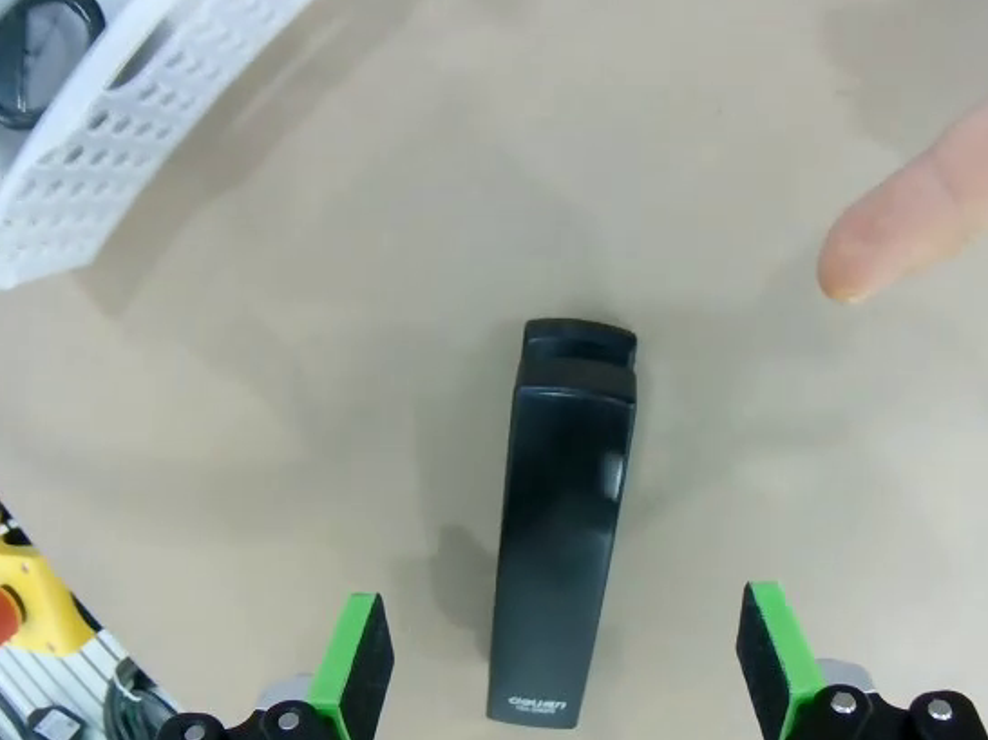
### how long is the stapler
Answer in inches.
It's about 4.7 inches long.

### Before I do anything, I need to know how wide the stapler is. Answer in inches.
roughly 1.1 inches

### How far back from the lens is the stapler in inches?
Roughly 5.9 inches.

